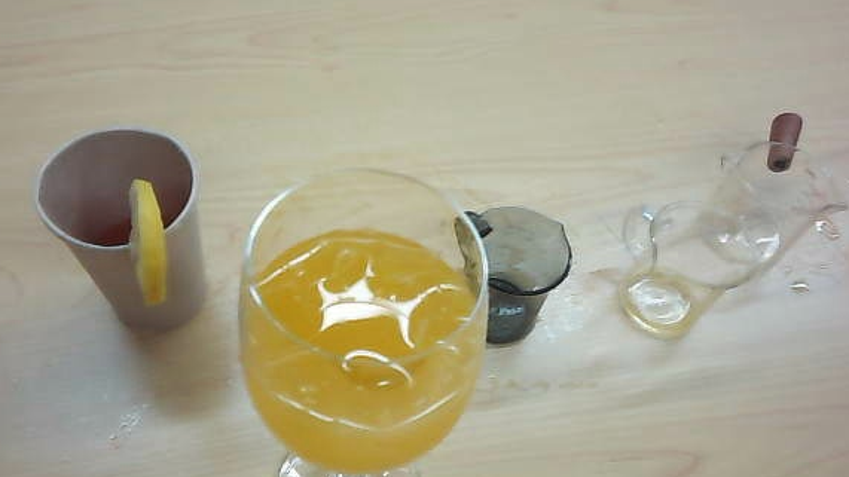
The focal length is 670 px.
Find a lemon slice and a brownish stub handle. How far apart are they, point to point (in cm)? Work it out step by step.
Lemon slice: pixel (147, 238), depth ≈ 27.2 cm
Brownish stub handle: pixel (785, 127), depth ≈ 45.1 cm
Difference in the image plane ≈ 37.2 cm
Depth difference = 45.1 - 27.2 = 17.9 cm
Straight-line distance = √(difference in the image plane² + depth difference²) = √(37.2² + 17.9²) = 41.3 cm
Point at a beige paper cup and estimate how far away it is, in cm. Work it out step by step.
Pixel: (85, 182)
Edges: (112, 129), (126, 325)
Span in the image = √((126 - 112)² + (325 - 129)²) = 196 px
Actual span ≈ 10.5 cm
Depth = focal length · actual span / span in the image = 670 · 10.5 / 196 = 35.9 cm
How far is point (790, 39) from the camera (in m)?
0.577
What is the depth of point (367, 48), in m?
0.524
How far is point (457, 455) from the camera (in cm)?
35.9
